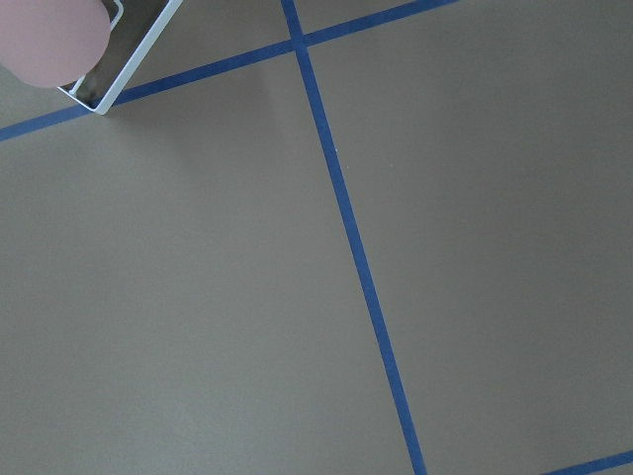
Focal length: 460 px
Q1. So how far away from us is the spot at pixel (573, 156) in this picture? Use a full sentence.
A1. The distance between the camera and the spot at pixel (573, 156) comes out to 36.8 cm.

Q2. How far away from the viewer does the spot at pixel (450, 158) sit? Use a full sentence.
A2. The range from the camera to the spot at pixel (450, 158) is 37.1 cm.

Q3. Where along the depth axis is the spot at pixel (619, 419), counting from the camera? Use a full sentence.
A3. The distance from the camera to the spot at pixel (619, 419) is 37.7 cm.

